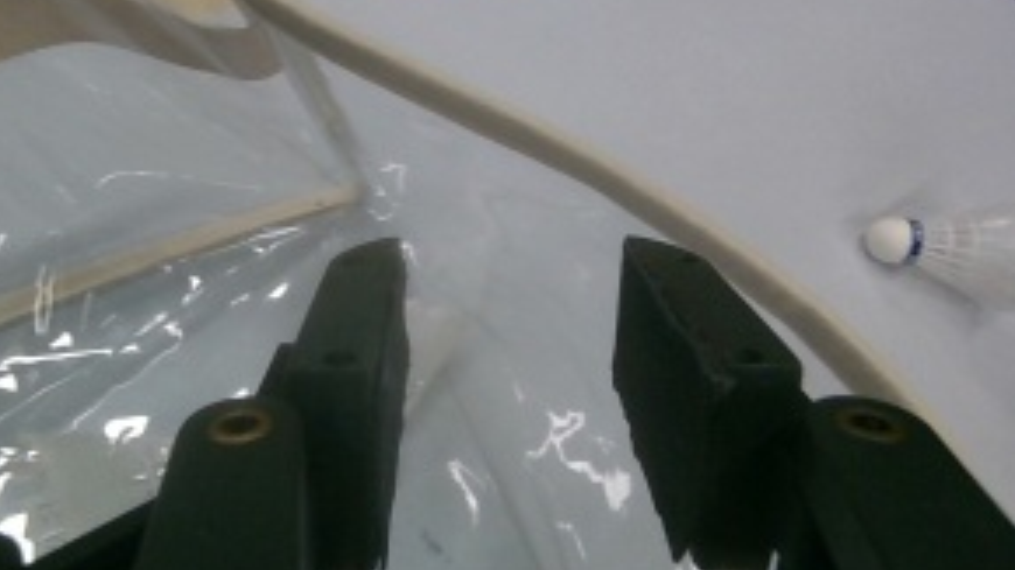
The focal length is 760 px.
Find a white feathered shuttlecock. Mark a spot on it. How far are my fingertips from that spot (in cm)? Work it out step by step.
Where the fingertips would meet: at (503, 306), depth: about 11.4 cm
White feathered shuttlecock: at (985, 250), depth: about 40.0 cm
Forward = object depth - fingertip depth = 40.0 - 11.4 = 28.6 cm
Right of the fingertips: about 28.1 cm
Down from the fingertips: about -1.1 cm
Total distance = sqrt(forward^2 + right^2 + down^2) = sqrt(28.6^2 + 28.1^2 + (-1.1)^2) = 40.1 cm
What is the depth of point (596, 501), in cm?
33.0
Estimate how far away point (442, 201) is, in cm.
36.5
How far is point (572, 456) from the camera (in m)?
0.335
